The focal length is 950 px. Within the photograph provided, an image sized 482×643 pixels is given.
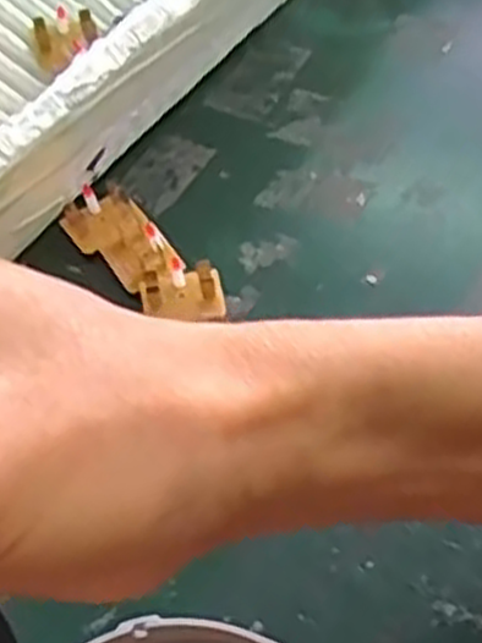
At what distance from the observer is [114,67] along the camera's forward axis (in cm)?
35.1

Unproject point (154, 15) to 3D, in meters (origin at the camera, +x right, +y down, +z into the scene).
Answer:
(-0.032, -0.114, 0.365)

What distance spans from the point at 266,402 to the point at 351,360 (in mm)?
22

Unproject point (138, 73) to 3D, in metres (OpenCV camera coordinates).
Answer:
(-0.039, -0.094, 0.373)

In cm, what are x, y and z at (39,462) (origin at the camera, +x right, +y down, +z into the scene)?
(-2.7, 1.9, 13.0)

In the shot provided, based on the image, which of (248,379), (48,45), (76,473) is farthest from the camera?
(48,45)

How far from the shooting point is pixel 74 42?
1.381 ft

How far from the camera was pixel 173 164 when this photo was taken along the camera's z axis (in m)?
0.418

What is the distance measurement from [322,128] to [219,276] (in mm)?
95

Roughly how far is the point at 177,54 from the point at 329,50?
0.092 m

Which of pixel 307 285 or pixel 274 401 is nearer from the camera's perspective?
pixel 274 401

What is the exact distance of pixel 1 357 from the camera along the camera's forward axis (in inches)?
5.35

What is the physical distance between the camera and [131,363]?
148 millimetres

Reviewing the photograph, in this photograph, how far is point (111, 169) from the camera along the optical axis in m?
0.419

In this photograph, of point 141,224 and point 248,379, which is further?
point 141,224

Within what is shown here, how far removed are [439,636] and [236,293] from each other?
15.2 cm

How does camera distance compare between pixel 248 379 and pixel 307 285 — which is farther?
pixel 307 285

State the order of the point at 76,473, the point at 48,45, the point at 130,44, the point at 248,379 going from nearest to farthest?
the point at 76,473
the point at 248,379
the point at 130,44
the point at 48,45

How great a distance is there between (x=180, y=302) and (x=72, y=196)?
0.236 ft

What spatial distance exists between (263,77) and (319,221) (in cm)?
9.7

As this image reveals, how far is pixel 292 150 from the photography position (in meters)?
0.414

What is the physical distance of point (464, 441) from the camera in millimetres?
190

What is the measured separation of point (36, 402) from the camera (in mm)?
134
